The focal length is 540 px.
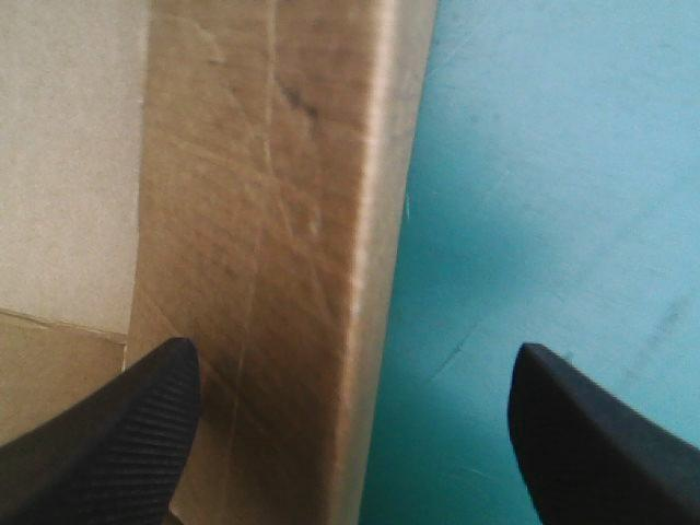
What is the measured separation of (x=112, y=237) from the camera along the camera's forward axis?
19.9cm

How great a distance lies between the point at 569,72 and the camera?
0.573ft

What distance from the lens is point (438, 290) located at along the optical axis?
0.192 metres

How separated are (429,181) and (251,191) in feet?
0.285

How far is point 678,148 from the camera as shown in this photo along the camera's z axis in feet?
0.569

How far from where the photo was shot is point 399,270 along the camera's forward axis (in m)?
0.193

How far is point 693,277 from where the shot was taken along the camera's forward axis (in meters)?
0.179

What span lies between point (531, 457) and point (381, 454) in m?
0.107

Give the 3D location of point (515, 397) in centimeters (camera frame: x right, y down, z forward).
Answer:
(3.6, 3.5, 11.7)

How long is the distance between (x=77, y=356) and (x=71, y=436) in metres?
0.142

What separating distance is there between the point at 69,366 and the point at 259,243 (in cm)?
13.6

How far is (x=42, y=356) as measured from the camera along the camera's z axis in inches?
8.09

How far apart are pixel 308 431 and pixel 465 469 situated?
12.1cm

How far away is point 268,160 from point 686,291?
149 mm

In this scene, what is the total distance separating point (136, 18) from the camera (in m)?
0.180

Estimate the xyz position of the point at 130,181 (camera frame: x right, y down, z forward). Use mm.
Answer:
(-78, -20, 194)

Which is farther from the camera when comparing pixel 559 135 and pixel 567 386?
pixel 559 135

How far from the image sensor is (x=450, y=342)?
19.5 centimetres

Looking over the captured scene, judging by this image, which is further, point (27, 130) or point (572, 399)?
point (27, 130)

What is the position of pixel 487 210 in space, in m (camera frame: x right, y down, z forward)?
(0.047, -0.009, 0.185)

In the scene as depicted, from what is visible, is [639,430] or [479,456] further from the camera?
[479,456]
